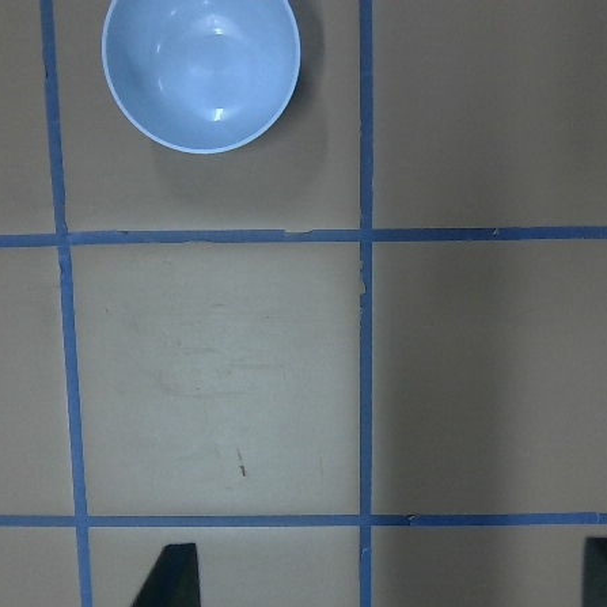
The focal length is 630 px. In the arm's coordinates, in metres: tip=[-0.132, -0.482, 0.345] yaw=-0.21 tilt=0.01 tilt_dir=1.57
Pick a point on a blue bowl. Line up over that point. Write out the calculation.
Blue bowl: at (200, 71)
Going straight down, the gripper lands at: (357, 354)
Gap right in the picture ≈ -0.115 m
Gap up in the picture ≈ 0.221 m
Picture right, in the arm's axes = (cos(yaw), sin(yaw)) = (cos(-0.21), sin(-0.21)) = (0.978, -0.208)
Picture up, in the arm's axes = (-sin(yaw), cos(yaw)) = (0.208, 0.978)
Move = gap right * picture right + gap up * picture up = -0.115 * (0.978, -0.208) + 0.221 * (0.208, 0.978) = (-0.067, 0.240) m
New position = tip + move = (-0.132, -0.482) + (-0.067, 0.240) = (-0.199, -0.242) m
Length of the move = sqrt((-0.067)^2 + 0.240^2) = 0.249 m
Lined up before the move (within 0.02 m)? 0.249 >= 0.02, so no
